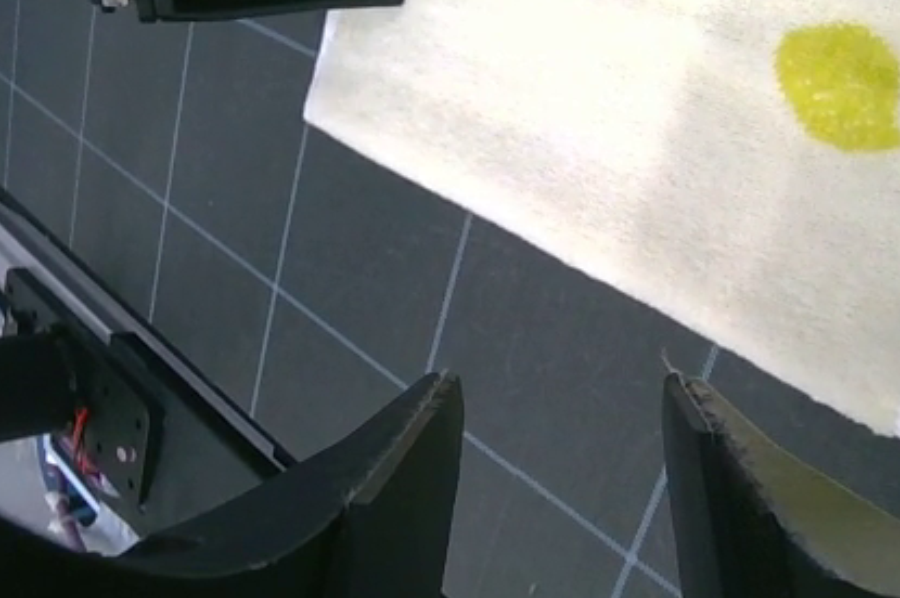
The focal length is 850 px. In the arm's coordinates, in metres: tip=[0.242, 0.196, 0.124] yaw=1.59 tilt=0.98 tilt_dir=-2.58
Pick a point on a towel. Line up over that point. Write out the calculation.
Towel: at (757, 70)
Where the gripper would land: (778, 339)
Gap right in the image ≈ -0.008 m
Gap up in the image ≈ 0.069 m
Image right, in the arm's axes = (cos(yaw), sin(yaw)) = (cos(1.59), sin(1.59)) = (-0.019, 1.000)
Image up, in the arm's axes = (-sin(yaw), cos(yaw)) = (-1.000, -0.019)
Move = gap right * image right + gap up * image up = -0.008 * (-0.019, 1.000) + 0.069 * (-1.000, -0.019) = (-0.069, -0.009) m
New position = tip + move = (0.242, 0.196) + (-0.069, -0.009) = (0.173, 0.187) m
Length of the move = sqrt((-0.069)^2 + (-0.009)^2) = 0.070 m
Lined up before moving (within 0.02 m)? 0.070 >= 0.02, so no
